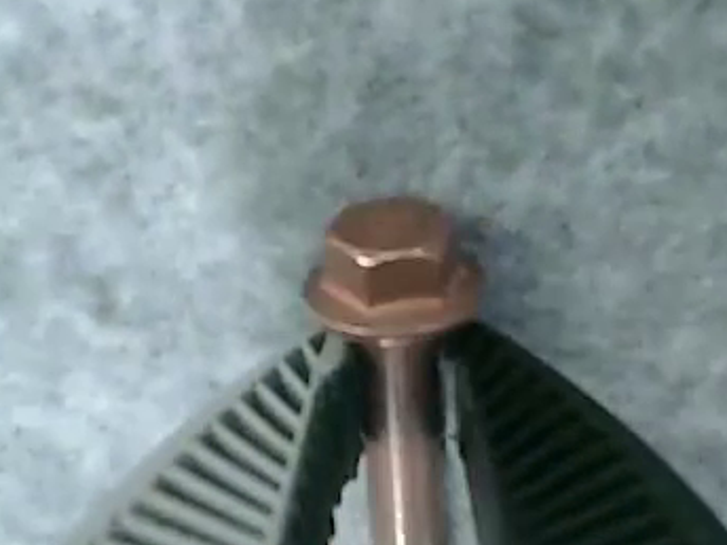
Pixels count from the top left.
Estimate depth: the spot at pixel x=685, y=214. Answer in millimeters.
I'd estimate 113 mm.
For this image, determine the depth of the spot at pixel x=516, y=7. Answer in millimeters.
Close to 107 mm.
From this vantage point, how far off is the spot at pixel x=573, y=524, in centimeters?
The depth is 8.9 cm.
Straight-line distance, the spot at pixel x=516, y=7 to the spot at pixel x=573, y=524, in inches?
Straight line: 2.2 in.
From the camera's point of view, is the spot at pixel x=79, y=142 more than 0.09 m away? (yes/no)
Yes
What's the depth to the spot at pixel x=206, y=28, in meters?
The depth is 0.112 m.
